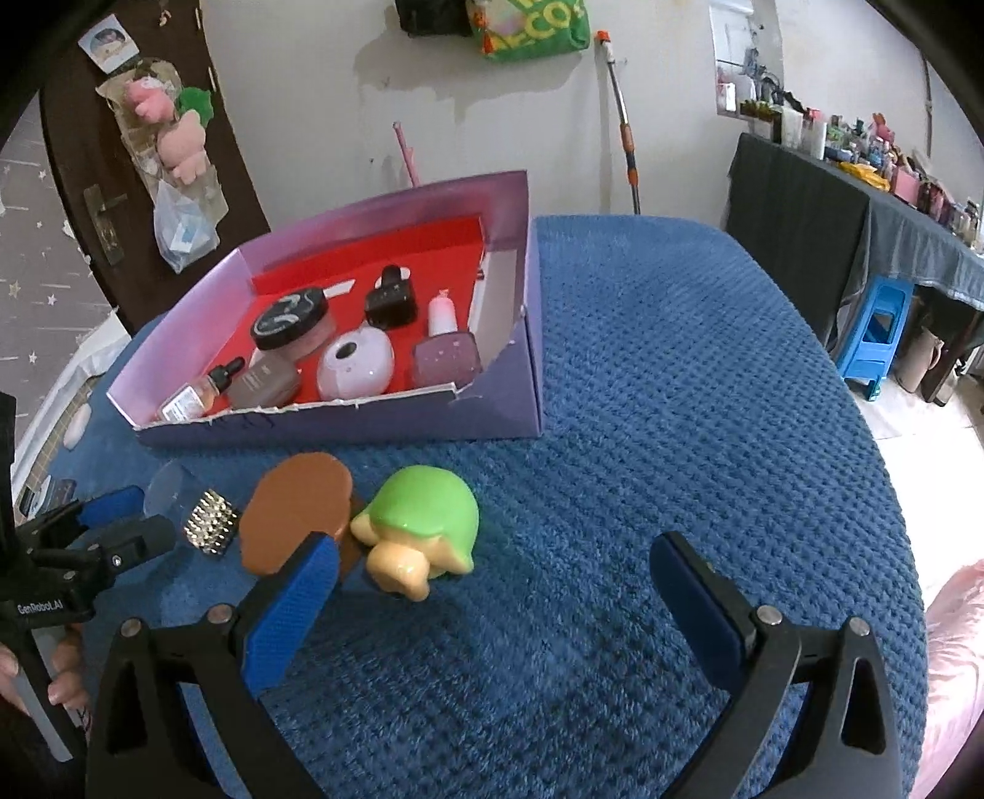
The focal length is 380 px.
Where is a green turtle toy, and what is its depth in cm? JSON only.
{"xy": [418, 525], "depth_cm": 11.6}
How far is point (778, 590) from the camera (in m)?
0.101
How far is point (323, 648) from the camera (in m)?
0.118
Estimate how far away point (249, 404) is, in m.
0.195
